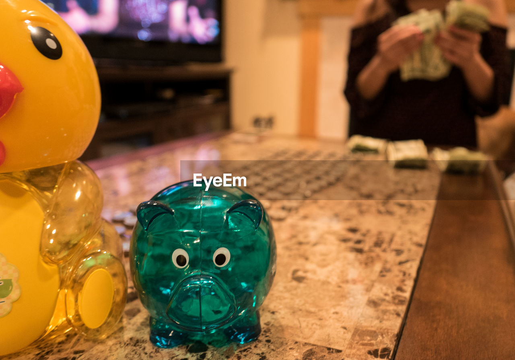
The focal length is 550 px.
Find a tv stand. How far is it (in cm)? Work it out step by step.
Position in the image: (161, 103)
Edges: (101, 113), (229, 91)
Size in the image = √((229 - 101)² + (113 - 91)²) = 130 px
True size ≈ 55.3 cm
Distance = focal length · true size / size in the image = 550 · 55.3 / 130 = 234.0 cm
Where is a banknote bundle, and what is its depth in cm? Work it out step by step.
Position in the image: (428, 49)
Edges: (424, 9), (426, 79)
Size in the image = √((426 - 424)² + (79 - 9)²) = 70 px
True size ≈ 16.3 cm
Distance = focal length · true size / size in the image = 550 · 16.3 / 70 = 128.1 cm
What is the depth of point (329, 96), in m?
2.832
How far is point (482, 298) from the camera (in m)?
0.649
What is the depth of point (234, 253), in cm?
55.7
